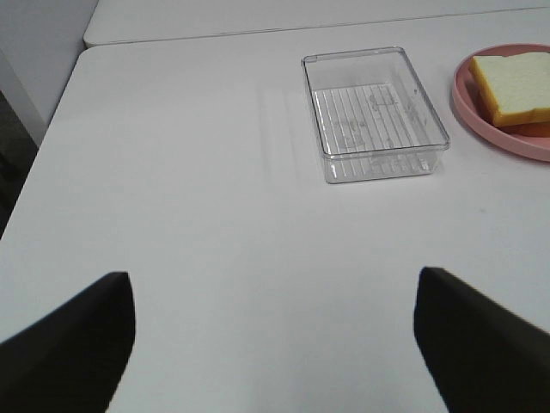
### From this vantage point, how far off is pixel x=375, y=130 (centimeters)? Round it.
about 53 cm

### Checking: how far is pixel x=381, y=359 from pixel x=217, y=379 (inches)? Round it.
about 5 in

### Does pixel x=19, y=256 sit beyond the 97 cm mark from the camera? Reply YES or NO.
NO

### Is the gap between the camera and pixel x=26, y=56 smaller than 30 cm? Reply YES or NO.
NO

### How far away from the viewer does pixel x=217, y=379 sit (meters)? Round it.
about 0.35 m

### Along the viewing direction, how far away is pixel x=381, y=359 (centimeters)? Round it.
about 35 cm

